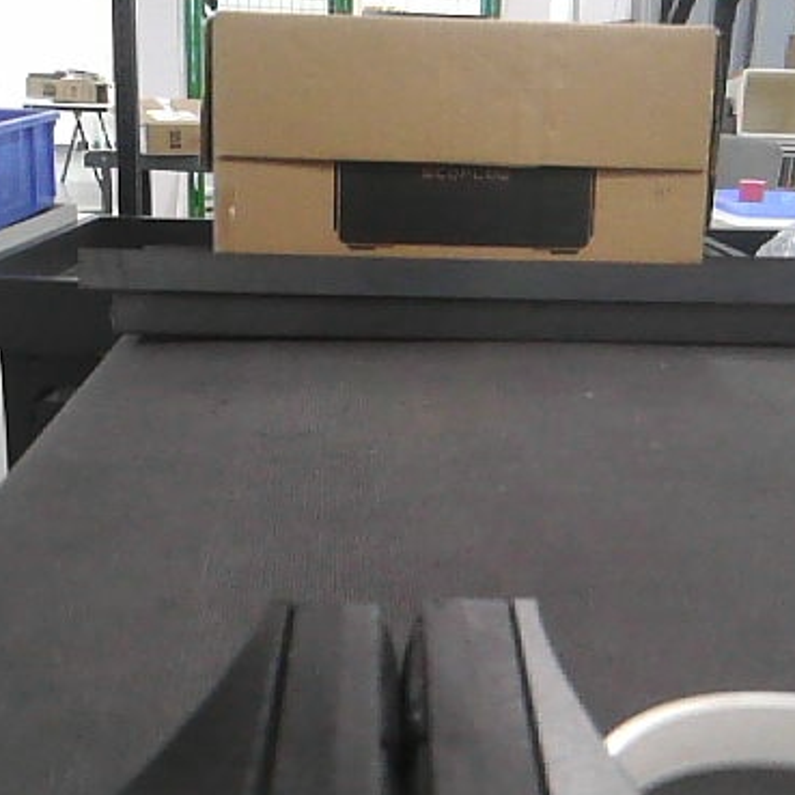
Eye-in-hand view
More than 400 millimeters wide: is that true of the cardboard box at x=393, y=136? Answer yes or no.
No.
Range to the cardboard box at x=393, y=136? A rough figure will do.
97 centimeters.
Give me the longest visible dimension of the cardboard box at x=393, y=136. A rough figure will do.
45 centimeters.
